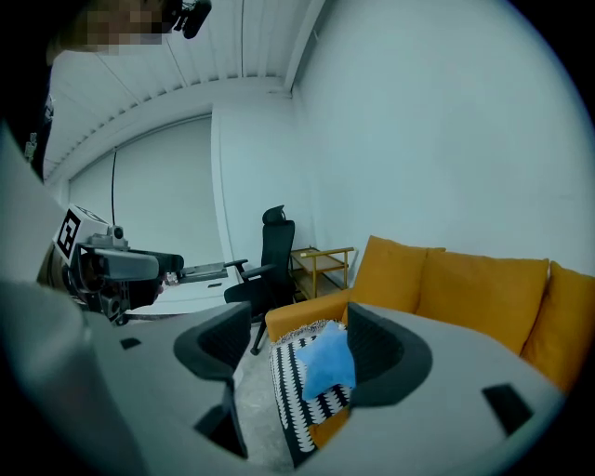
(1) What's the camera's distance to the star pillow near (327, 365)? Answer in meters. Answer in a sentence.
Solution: The range from the camera to the star pillow near (327, 365) is 0.4 m.
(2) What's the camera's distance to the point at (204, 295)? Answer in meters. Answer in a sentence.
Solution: The range from the camera to the point at (204, 295) is 1.3 m.
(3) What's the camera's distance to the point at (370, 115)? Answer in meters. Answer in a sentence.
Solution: The range from the camera to the point at (370, 115) is 0.6 m.
